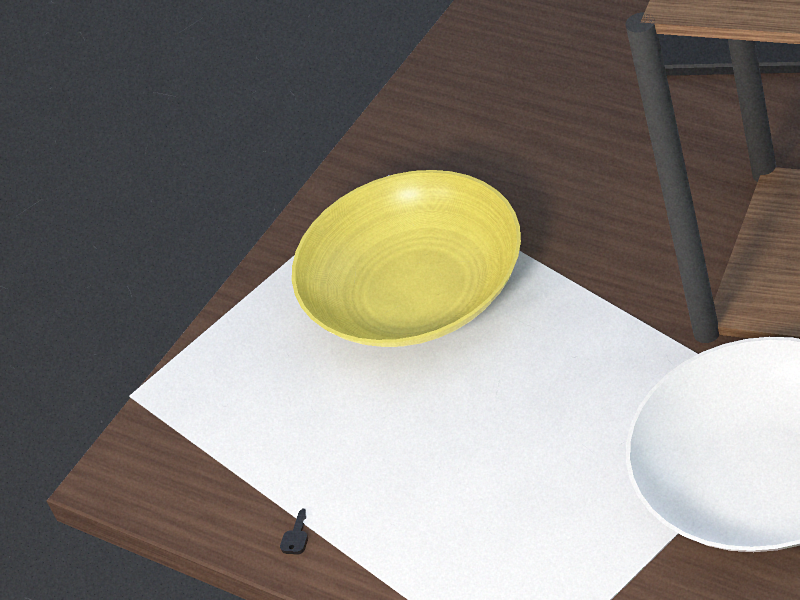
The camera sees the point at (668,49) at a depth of 2.02 m.
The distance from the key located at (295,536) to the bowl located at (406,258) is 0.27 m.
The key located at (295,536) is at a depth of 1.77 m.
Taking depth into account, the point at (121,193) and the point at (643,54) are 1.71 m apart.
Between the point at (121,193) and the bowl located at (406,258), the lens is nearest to the bowl located at (406,258).
